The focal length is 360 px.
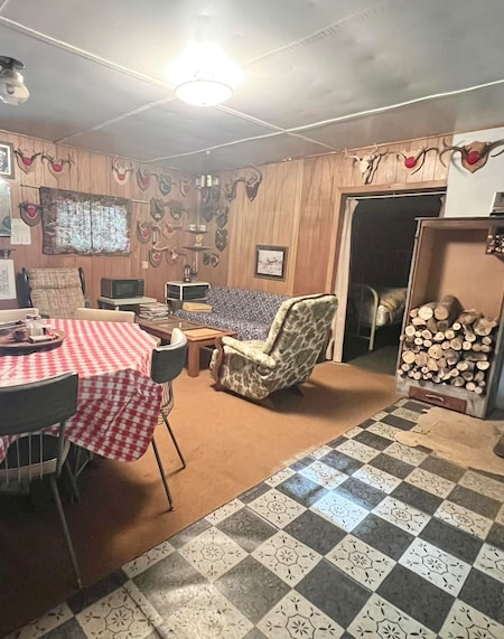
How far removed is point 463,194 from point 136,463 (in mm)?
3567

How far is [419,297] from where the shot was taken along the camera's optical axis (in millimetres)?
3633

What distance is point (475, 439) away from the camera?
291 cm

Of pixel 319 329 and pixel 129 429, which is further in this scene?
pixel 319 329

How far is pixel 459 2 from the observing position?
63.0 inches

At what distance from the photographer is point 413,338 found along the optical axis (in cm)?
353

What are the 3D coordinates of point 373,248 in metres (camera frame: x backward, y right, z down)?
(-5.98, 1.91, -1.16)

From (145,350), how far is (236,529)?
0.99m

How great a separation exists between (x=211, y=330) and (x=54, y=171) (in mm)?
2609

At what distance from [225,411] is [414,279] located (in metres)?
2.15

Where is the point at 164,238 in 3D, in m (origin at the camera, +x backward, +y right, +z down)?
(-5.19, -1.34, -1.22)

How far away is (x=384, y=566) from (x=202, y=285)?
394cm

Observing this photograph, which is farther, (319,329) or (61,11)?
(319,329)

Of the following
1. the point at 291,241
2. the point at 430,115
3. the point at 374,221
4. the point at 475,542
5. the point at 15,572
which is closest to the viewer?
the point at 15,572

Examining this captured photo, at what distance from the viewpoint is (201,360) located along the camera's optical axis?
4.10 metres

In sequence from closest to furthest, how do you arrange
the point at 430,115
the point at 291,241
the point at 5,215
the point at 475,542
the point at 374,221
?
1. the point at 475,542
2. the point at 430,115
3. the point at 5,215
4. the point at 291,241
5. the point at 374,221

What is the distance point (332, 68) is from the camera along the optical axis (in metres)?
2.18

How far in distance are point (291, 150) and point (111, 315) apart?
280cm

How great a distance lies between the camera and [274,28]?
68.9 inches

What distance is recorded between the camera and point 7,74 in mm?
1602

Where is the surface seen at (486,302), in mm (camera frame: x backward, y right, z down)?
(-3528, 2115, -169)

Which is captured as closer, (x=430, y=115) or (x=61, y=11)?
(x=61, y=11)

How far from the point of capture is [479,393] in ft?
10.7
